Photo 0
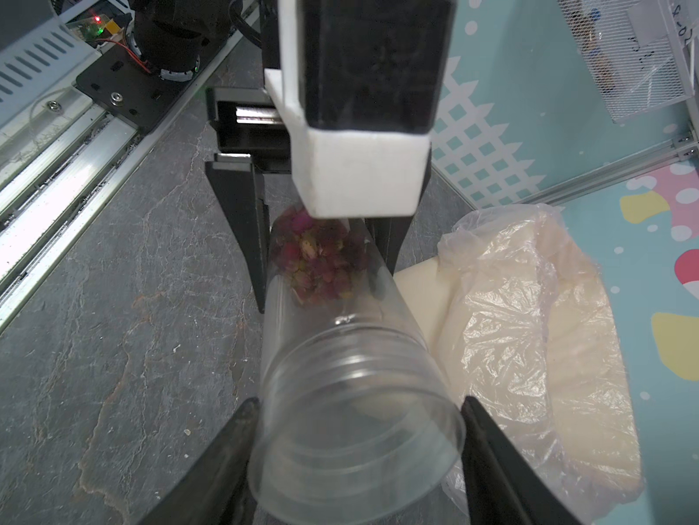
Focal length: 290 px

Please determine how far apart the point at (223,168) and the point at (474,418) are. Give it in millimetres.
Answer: Approx. 128 millimetres
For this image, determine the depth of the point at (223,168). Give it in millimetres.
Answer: Approx. 127 millimetres
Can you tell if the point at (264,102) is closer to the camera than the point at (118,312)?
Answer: Yes
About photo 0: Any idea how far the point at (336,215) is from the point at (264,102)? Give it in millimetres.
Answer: Approx. 84 millimetres
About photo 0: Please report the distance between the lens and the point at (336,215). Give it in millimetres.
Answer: Approx. 74 millimetres
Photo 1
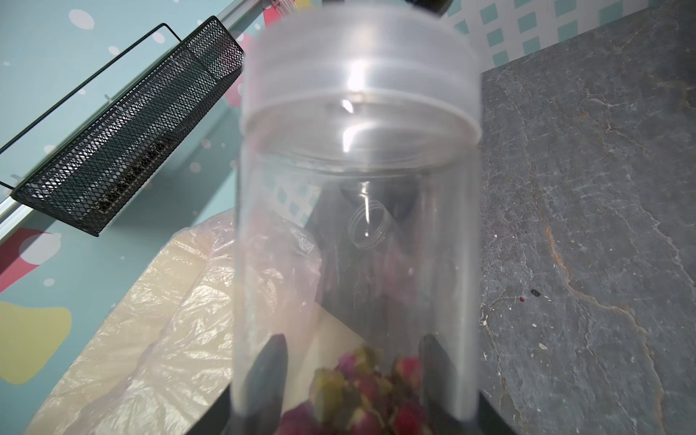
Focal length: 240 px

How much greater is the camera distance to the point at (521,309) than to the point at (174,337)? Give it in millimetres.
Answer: Approx. 126 millimetres
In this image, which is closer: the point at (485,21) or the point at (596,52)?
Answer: The point at (596,52)
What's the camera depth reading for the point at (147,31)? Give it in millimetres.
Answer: Approx. 501 millimetres
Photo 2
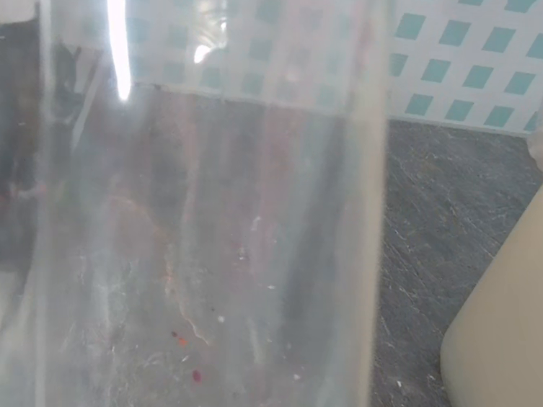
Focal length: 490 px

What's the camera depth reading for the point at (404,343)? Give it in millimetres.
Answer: Approx. 403 millimetres
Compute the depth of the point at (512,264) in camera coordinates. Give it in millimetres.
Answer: Approx. 322 millimetres
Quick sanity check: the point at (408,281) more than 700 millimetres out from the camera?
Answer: No
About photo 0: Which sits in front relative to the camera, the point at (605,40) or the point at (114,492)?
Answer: The point at (114,492)
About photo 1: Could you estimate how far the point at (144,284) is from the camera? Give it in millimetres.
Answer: Approx. 289 millimetres
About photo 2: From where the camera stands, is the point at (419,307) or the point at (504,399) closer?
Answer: The point at (504,399)
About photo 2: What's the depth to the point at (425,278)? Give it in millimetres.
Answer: Approx. 467 millimetres
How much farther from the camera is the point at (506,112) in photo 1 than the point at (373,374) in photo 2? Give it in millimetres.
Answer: 83 millimetres
